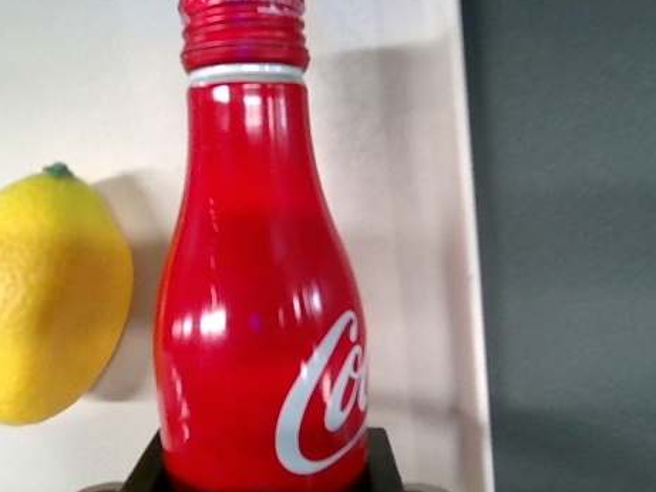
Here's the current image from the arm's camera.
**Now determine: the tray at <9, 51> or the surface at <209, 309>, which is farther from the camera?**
tray at <9, 51>

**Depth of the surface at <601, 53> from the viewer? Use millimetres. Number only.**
170

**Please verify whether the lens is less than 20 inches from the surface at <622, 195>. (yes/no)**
Yes.

